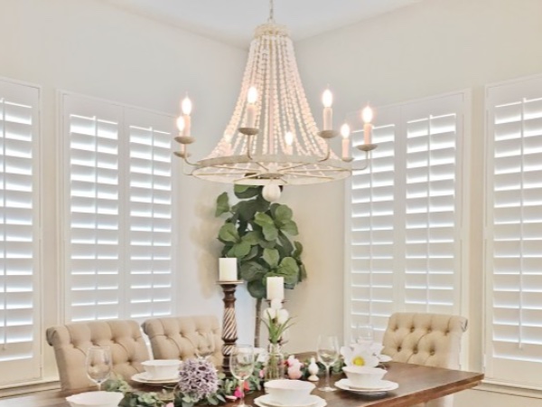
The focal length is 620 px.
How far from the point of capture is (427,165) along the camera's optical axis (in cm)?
382

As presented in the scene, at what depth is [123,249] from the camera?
152 inches

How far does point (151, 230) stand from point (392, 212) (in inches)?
62.0

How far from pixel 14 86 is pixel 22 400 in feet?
6.24

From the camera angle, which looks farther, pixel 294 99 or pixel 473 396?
pixel 473 396

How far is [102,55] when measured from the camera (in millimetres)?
3875

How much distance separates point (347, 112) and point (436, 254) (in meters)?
1.20

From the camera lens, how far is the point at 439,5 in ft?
12.7

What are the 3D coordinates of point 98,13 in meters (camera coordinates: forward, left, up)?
(3.86, 1.08, 1.19)

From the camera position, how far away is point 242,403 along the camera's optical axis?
7.07ft

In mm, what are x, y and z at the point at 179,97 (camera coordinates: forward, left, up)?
(4335, 645, 747)

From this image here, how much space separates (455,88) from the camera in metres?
3.78

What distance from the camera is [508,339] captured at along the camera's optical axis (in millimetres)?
3437

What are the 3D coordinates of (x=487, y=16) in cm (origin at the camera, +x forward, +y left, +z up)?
(366, -128, 111)

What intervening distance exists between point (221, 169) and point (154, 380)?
3.05 ft

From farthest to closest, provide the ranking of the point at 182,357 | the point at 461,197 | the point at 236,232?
the point at 236,232
the point at 461,197
the point at 182,357

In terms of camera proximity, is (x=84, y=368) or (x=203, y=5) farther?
(x=203, y=5)

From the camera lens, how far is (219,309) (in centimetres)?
454

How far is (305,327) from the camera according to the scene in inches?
179

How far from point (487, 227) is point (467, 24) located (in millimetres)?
1237

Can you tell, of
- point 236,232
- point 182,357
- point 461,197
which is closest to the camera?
point 182,357

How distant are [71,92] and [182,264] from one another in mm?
1369

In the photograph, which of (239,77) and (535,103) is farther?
(239,77)
